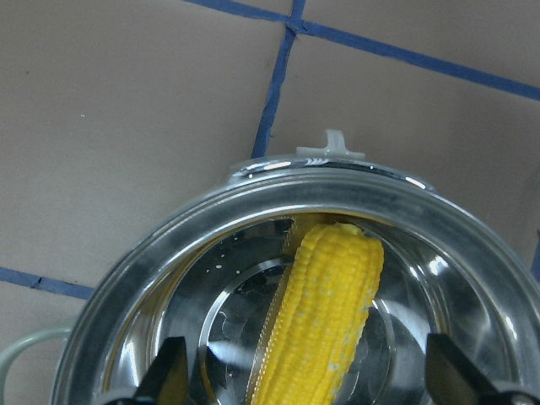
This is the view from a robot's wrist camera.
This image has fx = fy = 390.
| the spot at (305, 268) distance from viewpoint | 0.22 meters |
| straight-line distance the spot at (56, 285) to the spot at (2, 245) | 0.06 meters |
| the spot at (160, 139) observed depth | 0.33 meters |
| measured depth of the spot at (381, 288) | 0.27 meters |
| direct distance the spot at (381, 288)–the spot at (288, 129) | 0.15 meters |
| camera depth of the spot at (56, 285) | 0.34 meters |
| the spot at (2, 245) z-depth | 0.33 meters |
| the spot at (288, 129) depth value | 0.34 meters |
